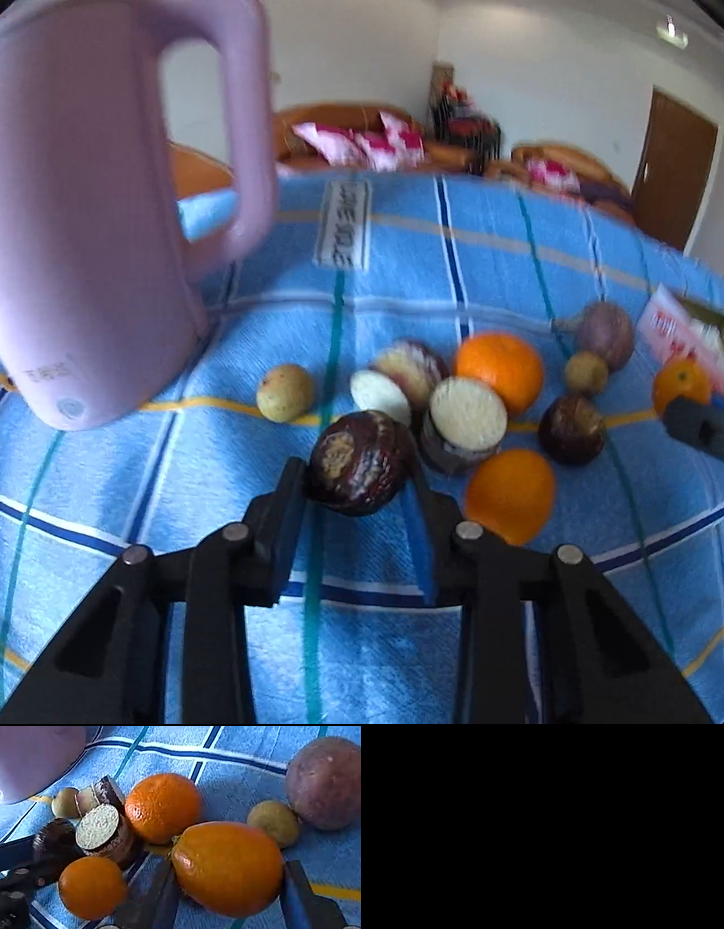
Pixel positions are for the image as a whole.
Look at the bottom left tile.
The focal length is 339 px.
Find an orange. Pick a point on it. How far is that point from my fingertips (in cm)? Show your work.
Where the fingertips would meet: pixel (229, 875), depth: about 12.9 cm
Orange: pixel (228, 868), depth: about 10.4 cm
Forward = object depth - fingertip depth = 10.4 - 12.9 = -2.5 cm
Right of the fingertips: about 0.0 cm
Down from the fingertips: about -1.0 cm
Total distance = sqrt(forward^2 + right^2 + down^2) = sqrt((-2.5)^2 + 0.0^2 + (-1.0)^2) = 2.7 cm
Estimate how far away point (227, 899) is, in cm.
10.3
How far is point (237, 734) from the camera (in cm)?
24.8
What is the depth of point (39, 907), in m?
0.187
